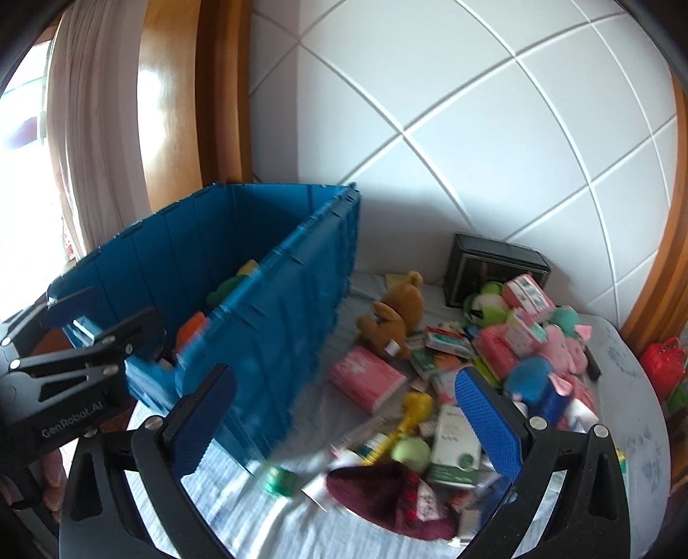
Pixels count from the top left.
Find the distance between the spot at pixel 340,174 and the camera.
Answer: 71.0 cm
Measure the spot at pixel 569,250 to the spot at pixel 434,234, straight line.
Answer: 47.7 cm
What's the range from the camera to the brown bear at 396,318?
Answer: 52.0 cm
